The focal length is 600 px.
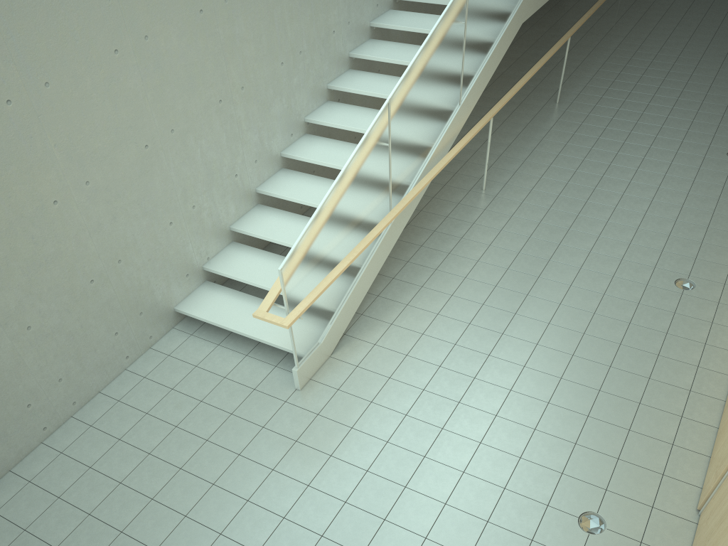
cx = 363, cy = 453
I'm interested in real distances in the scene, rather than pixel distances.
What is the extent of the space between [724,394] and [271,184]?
4.63m

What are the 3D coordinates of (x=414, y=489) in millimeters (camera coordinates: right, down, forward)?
(368, 262, 4434)

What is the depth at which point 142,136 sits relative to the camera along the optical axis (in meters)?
4.70

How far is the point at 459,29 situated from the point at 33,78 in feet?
11.8

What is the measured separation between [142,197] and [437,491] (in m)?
3.36

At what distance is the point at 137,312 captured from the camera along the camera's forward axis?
17.4 feet

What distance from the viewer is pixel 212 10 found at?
191 inches

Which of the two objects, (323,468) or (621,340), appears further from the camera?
(621,340)

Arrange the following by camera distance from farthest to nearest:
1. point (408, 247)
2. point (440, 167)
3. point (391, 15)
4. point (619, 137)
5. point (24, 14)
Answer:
point (619, 137)
point (391, 15)
point (408, 247)
point (440, 167)
point (24, 14)

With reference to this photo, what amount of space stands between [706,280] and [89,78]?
5538 mm

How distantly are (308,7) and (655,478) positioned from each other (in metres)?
5.39

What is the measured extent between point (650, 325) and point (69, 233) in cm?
488

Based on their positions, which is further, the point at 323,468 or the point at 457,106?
the point at 457,106

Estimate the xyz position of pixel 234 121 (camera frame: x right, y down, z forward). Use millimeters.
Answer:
(-1180, -3026, 5495)

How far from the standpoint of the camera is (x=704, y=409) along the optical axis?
4.79m

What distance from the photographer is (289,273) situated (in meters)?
4.40

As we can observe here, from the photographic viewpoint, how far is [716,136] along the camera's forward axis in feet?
25.2

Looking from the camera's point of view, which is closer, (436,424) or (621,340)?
(436,424)

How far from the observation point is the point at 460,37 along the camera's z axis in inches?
214

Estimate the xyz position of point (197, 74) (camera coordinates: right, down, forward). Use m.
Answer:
(-1.37, -3.11, 4.95)

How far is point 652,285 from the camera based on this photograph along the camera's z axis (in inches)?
229

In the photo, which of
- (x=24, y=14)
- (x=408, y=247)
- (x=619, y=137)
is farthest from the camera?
(x=619, y=137)

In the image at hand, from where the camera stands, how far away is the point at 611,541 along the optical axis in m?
4.08
